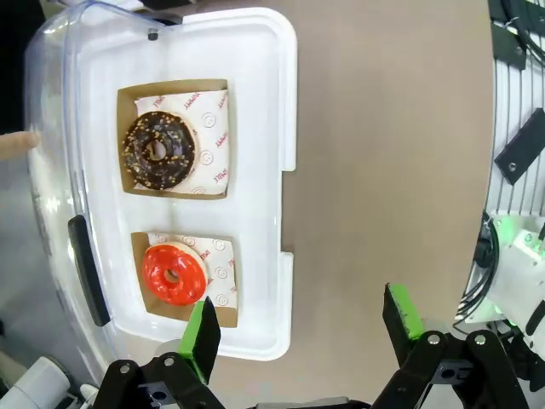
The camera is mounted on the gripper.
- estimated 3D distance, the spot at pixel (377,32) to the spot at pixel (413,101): 9 cm
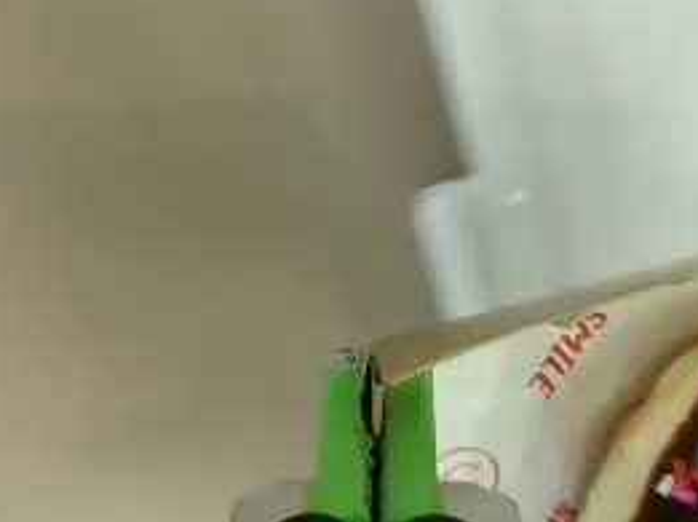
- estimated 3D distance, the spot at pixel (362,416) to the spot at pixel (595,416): 5 cm
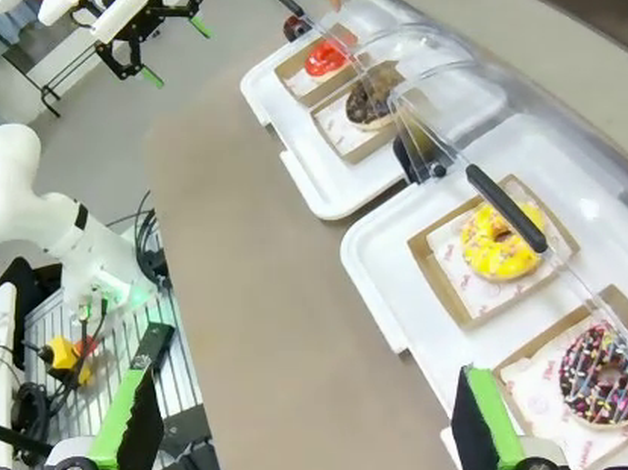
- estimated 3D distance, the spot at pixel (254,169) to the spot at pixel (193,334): 29 cm
